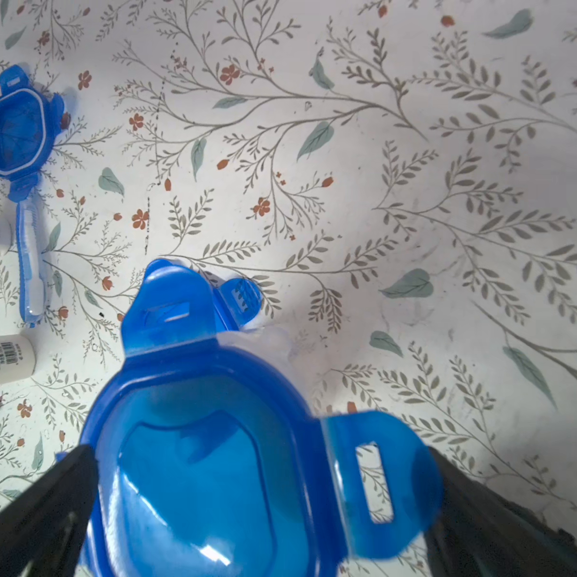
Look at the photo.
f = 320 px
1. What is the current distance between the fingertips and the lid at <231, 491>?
roughly 0.9 cm
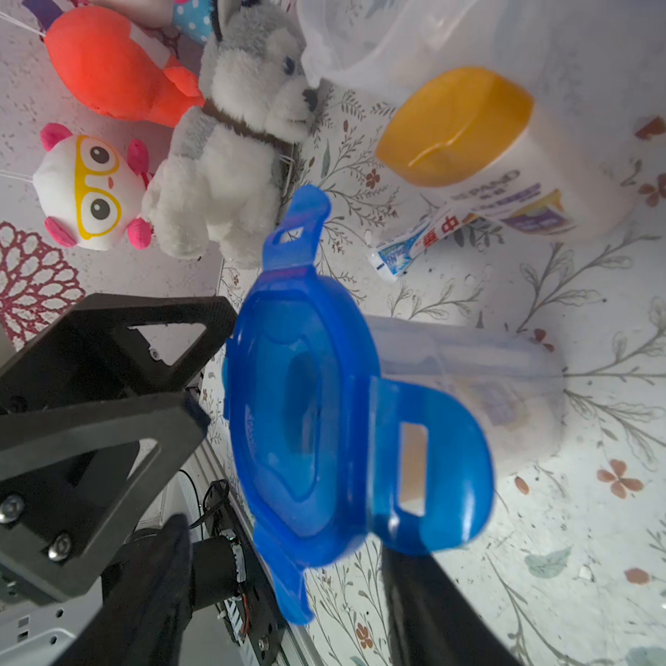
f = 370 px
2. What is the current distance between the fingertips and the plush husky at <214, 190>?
roughly 33.1 cm
